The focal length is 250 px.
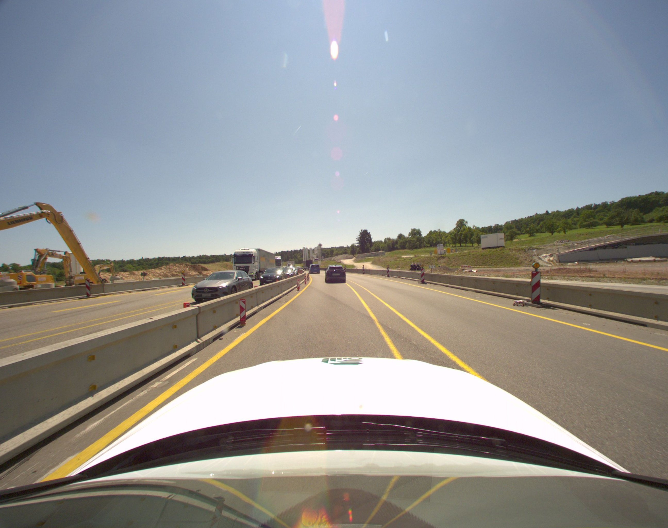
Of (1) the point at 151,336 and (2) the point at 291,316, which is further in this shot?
(2) the point at 291,316

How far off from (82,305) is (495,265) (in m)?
55.7

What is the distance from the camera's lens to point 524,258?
155 feet

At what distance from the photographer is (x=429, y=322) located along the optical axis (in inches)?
260

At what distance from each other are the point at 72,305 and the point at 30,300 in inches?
121

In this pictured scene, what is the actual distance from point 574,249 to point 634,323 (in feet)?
171

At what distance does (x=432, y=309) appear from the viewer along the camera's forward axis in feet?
26.8

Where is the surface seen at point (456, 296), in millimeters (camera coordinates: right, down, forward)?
(5327, 1536, 11303)

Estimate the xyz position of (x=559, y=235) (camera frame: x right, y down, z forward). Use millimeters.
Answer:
(57821, -6902, 65318)

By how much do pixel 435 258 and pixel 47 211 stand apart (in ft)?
203

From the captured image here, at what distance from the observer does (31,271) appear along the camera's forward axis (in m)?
29.9

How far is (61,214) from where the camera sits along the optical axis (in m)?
21.1

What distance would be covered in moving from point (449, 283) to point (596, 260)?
4617 centimetres

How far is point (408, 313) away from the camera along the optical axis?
775 cm

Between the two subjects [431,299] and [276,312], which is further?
[431,299]

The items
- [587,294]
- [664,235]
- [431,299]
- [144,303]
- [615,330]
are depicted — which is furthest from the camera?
[664,235]

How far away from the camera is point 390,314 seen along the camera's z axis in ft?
24.4

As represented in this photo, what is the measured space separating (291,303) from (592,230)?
81.1 meters

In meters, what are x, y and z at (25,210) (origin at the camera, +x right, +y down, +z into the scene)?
(-23.45, -3.82, 18.72)

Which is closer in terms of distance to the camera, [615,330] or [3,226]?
[615,330]

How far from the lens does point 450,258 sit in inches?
2262

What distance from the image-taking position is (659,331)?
5227 mm

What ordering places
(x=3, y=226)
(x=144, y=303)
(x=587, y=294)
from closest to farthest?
(x=587, y=294) < (x=144, y=303) < (x=3, y=226)
